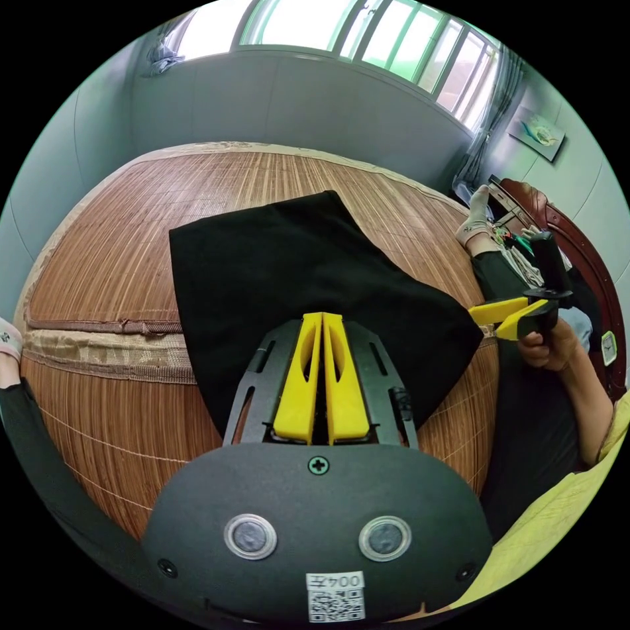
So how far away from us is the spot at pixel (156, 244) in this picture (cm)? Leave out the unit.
24.3
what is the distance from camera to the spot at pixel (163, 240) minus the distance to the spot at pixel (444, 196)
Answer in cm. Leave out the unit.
-64.0
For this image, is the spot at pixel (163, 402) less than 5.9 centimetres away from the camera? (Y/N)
N.
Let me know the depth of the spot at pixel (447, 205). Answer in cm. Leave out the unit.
81.2
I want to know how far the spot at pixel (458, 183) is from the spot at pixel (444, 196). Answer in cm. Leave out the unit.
91.2
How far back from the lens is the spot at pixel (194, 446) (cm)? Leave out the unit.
13.3
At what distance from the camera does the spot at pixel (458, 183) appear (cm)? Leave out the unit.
126.4
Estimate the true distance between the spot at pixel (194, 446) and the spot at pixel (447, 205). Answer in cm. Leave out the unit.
135.3
